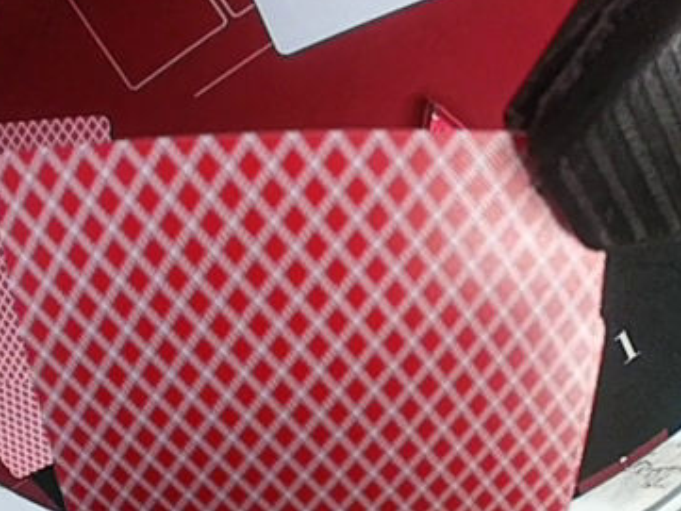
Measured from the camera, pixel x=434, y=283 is 0.062 meters away.
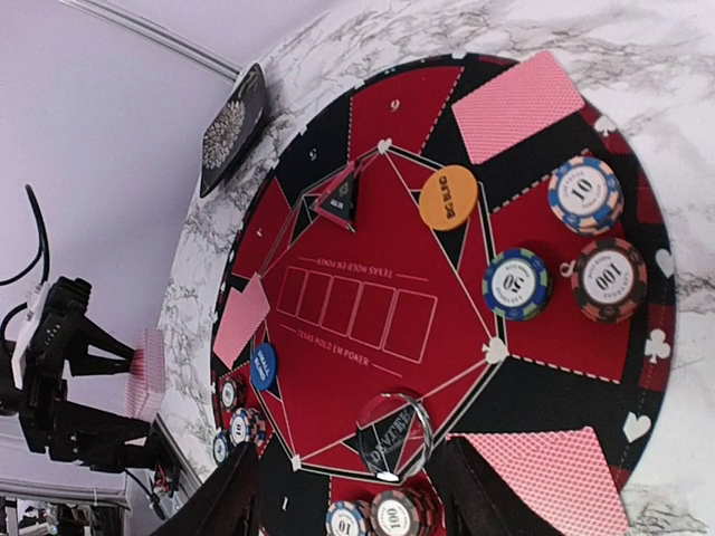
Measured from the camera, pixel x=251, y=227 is 0.473 meters away.
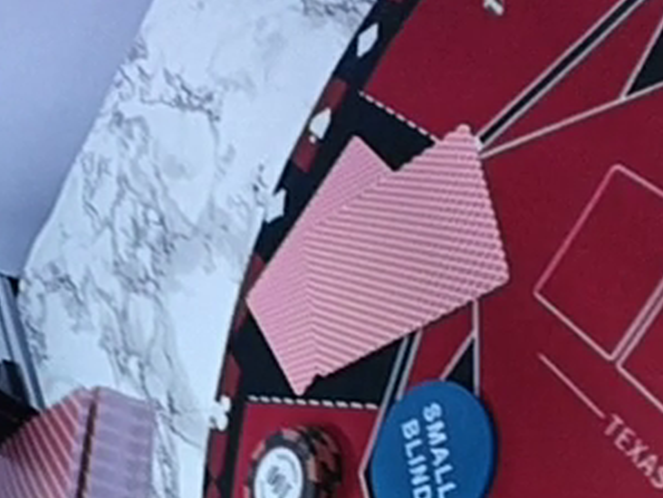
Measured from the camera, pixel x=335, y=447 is 0.269 meters away.
